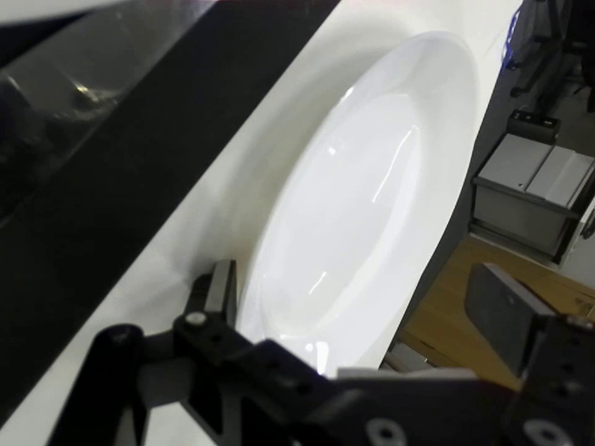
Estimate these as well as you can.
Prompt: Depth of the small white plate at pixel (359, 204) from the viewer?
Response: 0.217 m.

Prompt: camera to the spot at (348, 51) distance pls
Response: 0.155 m.

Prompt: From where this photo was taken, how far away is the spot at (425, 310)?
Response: 3.558 m.

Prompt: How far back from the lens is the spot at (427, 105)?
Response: 0.221 m.

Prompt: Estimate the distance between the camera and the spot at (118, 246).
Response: 0.112 m.

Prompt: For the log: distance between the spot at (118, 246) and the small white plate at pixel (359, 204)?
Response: 0.132 m.

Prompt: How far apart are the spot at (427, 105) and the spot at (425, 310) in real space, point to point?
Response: 3.561 m.

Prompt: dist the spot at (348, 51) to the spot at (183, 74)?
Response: 0.073 m.

